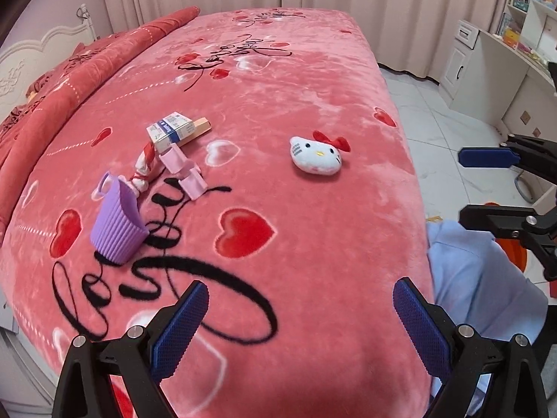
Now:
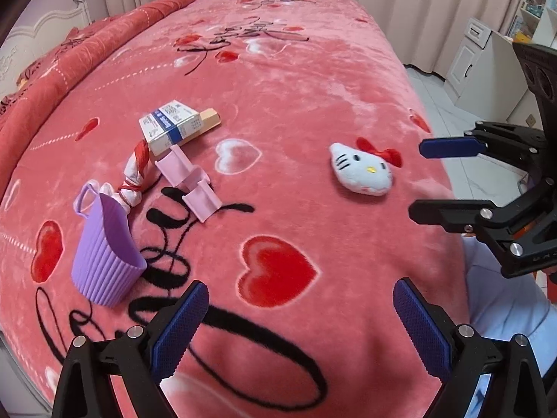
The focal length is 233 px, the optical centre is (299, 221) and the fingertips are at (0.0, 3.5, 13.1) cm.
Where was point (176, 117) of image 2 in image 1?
[175, 124]
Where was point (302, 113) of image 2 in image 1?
[275, 117]
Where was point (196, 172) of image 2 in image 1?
[190, 164]
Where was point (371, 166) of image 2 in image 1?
[320, 151]
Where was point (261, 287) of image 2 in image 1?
[232, 244]
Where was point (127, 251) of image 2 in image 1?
[137, 222]
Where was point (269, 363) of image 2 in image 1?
[233, 301]
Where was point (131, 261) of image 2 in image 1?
[139, 226]
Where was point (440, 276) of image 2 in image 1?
[391, 242]
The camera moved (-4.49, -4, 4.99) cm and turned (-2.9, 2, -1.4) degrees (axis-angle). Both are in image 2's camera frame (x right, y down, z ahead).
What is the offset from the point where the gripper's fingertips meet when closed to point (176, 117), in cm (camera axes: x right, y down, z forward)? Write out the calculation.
Match in image 1: (175, 124)
Lens distortion: too large to triangulate
Estimated depth: about 19.0 cm
Right of the camera: about -12.2 cm
Down from the camera: about -10.3 cm
Offset = (right, down, depth) - fingertips = (-12.2, -10.3, 19.0) - (0.0, 3.5, 13.1) = (-12.2, -13.8, 5.9) cm
Between the fingers? no
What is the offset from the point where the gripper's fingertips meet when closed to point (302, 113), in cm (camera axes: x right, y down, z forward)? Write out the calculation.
Match in image 1: (275, 117)
Lens distortion: too large to triangulate
Estimated depth: about 25.2 cm
Right of the camera: about 0.3 cm
Down from the camera: about -12.7 cm
Offset = (right, down, depth) - fingertips = (0.3, -12.7, 25.2) - (0.0, 3.5, 13.1) = (0.3, -16.2, 12.1) cm
Between the fingers? no
